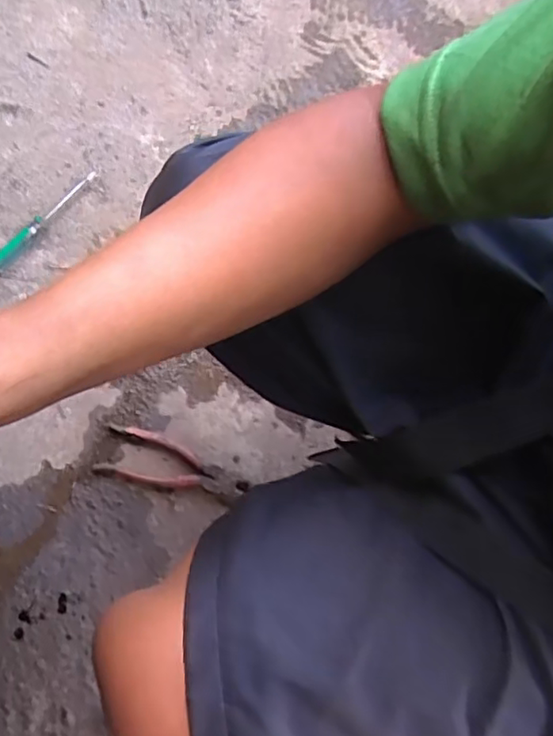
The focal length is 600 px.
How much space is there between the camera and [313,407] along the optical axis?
1.557 feet

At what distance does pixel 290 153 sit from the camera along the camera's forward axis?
277mm

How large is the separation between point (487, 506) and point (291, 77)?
0.661 m

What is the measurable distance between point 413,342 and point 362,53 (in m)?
0.616

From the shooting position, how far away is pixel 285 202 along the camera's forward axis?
0.266 meters

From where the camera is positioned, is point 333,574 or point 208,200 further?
point 333,574

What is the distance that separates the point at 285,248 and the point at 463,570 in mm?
237

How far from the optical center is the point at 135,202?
0.746m

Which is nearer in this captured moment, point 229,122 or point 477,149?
point 477,149

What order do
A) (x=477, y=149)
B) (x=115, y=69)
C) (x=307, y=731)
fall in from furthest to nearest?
(x=115, y=69) → (x=307, y=731) → (x=477, y=149)

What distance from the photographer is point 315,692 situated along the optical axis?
0.368m

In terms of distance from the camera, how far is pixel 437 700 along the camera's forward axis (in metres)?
0.373

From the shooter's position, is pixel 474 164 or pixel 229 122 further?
pixel 229 122

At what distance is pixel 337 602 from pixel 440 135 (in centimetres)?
26.9

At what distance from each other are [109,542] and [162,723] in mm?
331

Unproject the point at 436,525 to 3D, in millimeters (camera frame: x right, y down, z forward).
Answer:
(91, 92, 408)

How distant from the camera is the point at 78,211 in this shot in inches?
28.70

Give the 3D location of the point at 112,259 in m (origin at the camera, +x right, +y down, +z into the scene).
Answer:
(-0.070, -0.047, 0.239)

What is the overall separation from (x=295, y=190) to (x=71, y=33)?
0.732m

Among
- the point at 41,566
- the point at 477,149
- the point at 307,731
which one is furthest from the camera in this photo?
the point at 41,566

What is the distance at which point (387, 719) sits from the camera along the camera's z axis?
1.216 ft

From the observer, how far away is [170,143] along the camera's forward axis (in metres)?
0.768

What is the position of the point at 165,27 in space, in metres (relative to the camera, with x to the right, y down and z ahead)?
(-0.166, -0.510, 0.817)
